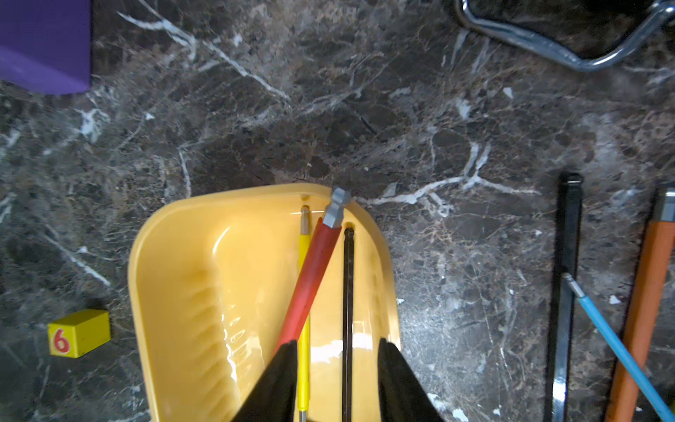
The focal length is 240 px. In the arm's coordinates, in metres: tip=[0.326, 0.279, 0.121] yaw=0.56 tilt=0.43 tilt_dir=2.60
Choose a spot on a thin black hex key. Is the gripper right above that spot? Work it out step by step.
Thin black hex key: pixel (348, 285)
Going straight down, the gripper lands at: (360, 270)
Gap right in the picture ≈ -0.008 m
Gap up in the picture ≈ -0.011 m
Picture right, in the arm's axes = (cos(yaw), sin(yaw)) = (cos(0.56), sin(0.56)) = (0.847, 0.531)
Picture up, in the arm's axes = (-sin(yaw), cos(yaw)) = (-0.531, 0.847)
Move = gap right * picture right + gap up * picture up = -0.008 * (0.847, 0.531) + (-0.011) * (-0.531, 0.847) = (-0.001, -0.014) m
Target = tip + move = (0.326, 0.279) + (-0.001, -0.014) = (0.325, 0.265) m
Distance to move = sqrt((-0.001)^2 + (-0.014)^2) = 0.014 m
Lined up (within 0.02 m)? 0.014 < 0.02, so yes
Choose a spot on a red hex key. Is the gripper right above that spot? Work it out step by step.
Red hex key: pixel (310, 278)
Going straight down, the gripper lands at: (360, 270)
Gap right in the picture ≈ -0.024 m
Gap up in the picture ≈ 0.011 m (measured in the arm's xy plane; from this camera angle, the point appears below the landing spot)
Picture right, in the arm's axes = (cos(yaw), sin(yaw)) = (cos(0.56), sin(0.56)) = (0.847, 0.531)
Picture up, in the arm's axes = (-sin(yaw), cos(yaw)) = (-0.531, 0.847)
Move = gap right * picture right + gap up * picture up = -0.024 * (0.847, 0.531) + 0.011 * (-0.531, 0.847) = (-0.026, -0.003) m
Target = tip + move = (0.326, 0.279) + (-0.026, -0.003) = (0.300, 0.276) m
Distance to move = sqrt((-0.026)^2 + (-0.003)^2) = 0.026 m
Lined up (within 0.02 m)? 0.026 >= 0.02, so no
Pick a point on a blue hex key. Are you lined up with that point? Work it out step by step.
Blue hex key: pixel (614, 340)
Going straight down, the gripper lands at: (360, 270)
Gap right in the picture ≈ 0.172 m
Gap up in the picture ≈ -0.032 m
Picture right, in the arm's axes = (cos(yaw), sin(yaw)) = (cos(0.56), sin(0.56)) = (0.847, 0.531)
Picture up, in the arm's axes = (-sin(yaw), cos(yaw)) = (-0.531, 0.847)
Move = gap right * picture right + gap up * picture up = 0.172 * (0.847, 0.531) + (-0.032) * (-0.531, 0.847) = (0.163, 0.064) m
Target = tip + move = (0.326, 0.279) + (0.163, 0.064) = (0.489, 0.343) m
Distance to move = sqrt(0.163^2 + 0.064^2) = 0.175 m
Lined up (within 0.02 m)? 0.175 >= 0.02, so no
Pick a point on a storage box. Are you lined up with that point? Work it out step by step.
Storage box: pixel (174, 292)
Going straight down, the gripper lands at: (360, 270)
Gap right in the picture ≈ -0.135 m
Gap up in the picture ≈ -0.012 m
Picture right, in the arm's axes = (cos(yaw), sin(yaw)) = (cos(0.56), sin(0.56)) = (0.847, 0.531)
Picture up, in the arm's axes = (-sin(yaw), cos(yaw)) = (-0.531, 0.847)
Move = gap right * picture right + gap up * picture up = -0.135 * (0.847, 0.531) + (-0.012) * (-0.531, 0.847) = (-0.108, -0.082) m
Target = tip + move = (0.326, 0.279) + (-0.108, -0.082) = (0.218, 0.197) m
Distance to move = sqrt((-0.108)^2 + (-0.082)^2) = 0.136 m
Lined up (within 0.02 m)? 0.136 >= 0.02, so no
